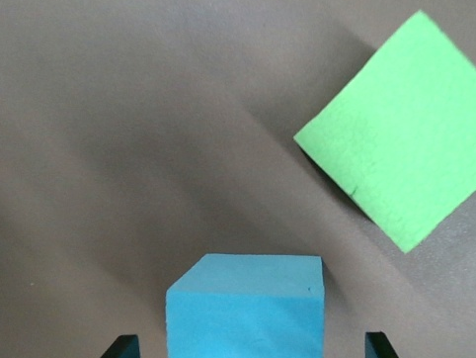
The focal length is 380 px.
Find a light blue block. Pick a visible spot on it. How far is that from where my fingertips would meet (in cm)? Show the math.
Where the fingertips would meet: pixel (253, 339), depth ≈ 16.4 cm
Light blue block: pixel (244, 313), depth ≈ 13.9 cm
Forward = object depth - fingertip depth = 13.9 - 16.4 = -2.5 cm
Right of the fingertips ≈ -0.2 cm
Down from the fingertips ≈ -1.9 cm
Straight-line distance = sqrt(forward^2 + right^2 + down^2) = sqrt((-2.5)^2 + (-0.2)^2 + (-1.9)^2) = 3.1 cm
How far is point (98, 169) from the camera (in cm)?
20.2
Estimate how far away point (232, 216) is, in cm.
19.8
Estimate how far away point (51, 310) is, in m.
0.213
